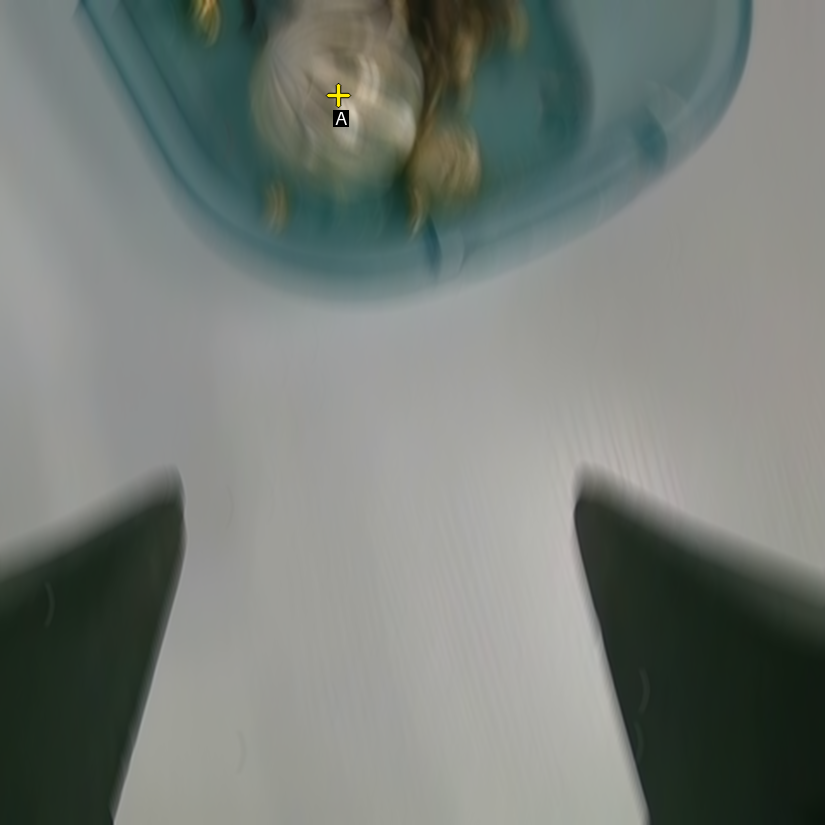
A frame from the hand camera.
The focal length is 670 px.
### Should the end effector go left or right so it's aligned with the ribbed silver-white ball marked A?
left

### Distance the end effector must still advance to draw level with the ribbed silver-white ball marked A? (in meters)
0.190

